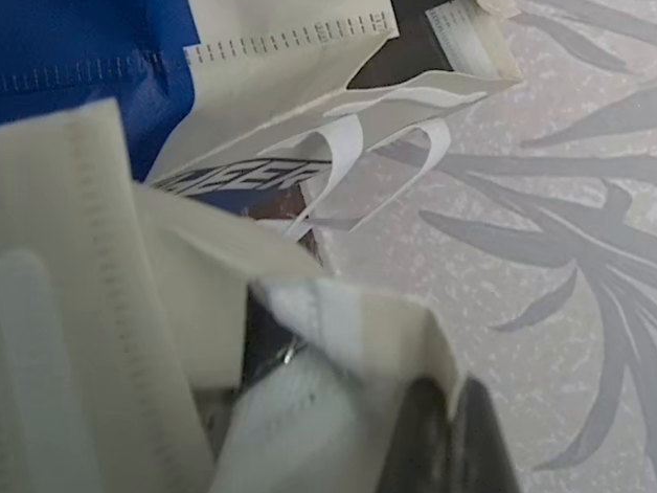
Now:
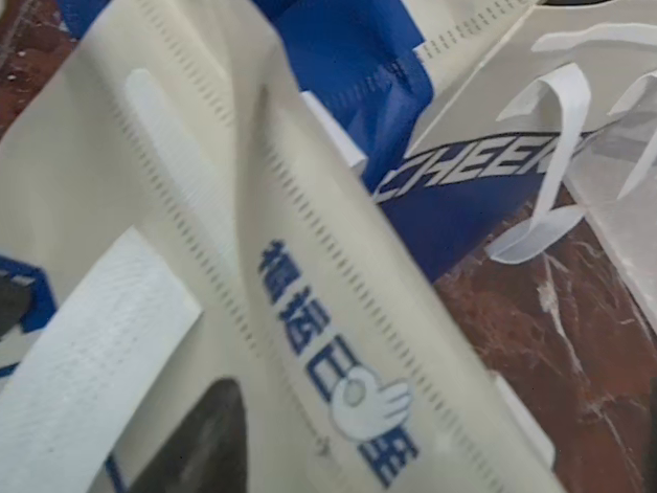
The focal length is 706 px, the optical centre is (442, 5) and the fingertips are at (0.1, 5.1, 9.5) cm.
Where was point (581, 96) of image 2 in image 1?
[353, 148]
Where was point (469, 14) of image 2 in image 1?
[260, 33]
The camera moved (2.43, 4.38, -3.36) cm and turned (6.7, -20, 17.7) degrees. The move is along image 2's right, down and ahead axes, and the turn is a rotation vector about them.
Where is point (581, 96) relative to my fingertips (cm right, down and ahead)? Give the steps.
Match in image 1: (353, 148)
Lens distortion: small
Corrected for the turn = (353, 148) rotated by (-6.7, 20, -17.7) degrees = (665, 224)
Disparity in y = 224 − 96 = 128 px
Pixels from centre = 224 − 5 = 219 px
Depth = (focal length × move down − pixels from centre × move ahead) ÷ disparity = (706 × 4.38 − 219 × (-3.36)) ÷ 128 = (3092.28 − (-735.84)) ÷ 128 = 3828.12 ÷ 128 = 29.9 cm
Right of the camera ≈ 5.9 cm
Down from the camera ≈ 3.6 cm
From the fingertips = (right, down, depth) − fingertips = (5.9, 3.6, 29.9) − (0.1, 5.1, 9.5) = (5.8, -1.5, 20.4) cm
Would closing now pinch that exact spot? no
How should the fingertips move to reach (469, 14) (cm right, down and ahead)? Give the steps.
Match in image 1: (260, 33)
Lens distortion: small
Corrected for the turn = (260, 33) rotated by (-6.7, 20, -17.7) degrees = (536, 130)
Disparity in y = 130 − 14 = 116 px
Pixels from centre = 130 − 5 = 125 px
Depth = (focal length × move down − pixels from centre × move ahead) ÷ disparity = (706 × 4.38 − 125 × (-3.36)) ÷ 116 = (3092.28 − (-420)) ÷ 116 = 3512.28 ÷ 116 = 30.3 cm
Right of the camera = (x − centre x) × depth ÷ focal length = (469 − 442) × 30.3 ÷ 706 = 1.2 cm
Down from the camera = (y − centre y) × depth ÷ focal length = (14 − 5) × 30.3 ÷ 706 = 0.4 cm
From the fingertips = (right, down, depth) − fingertips = (1.2, 0.4, 30.3) − (0.1, 5.1, 9.5) = (1.1, -4.7, 20.8) cm
Would closing now pinch that exact spot? no
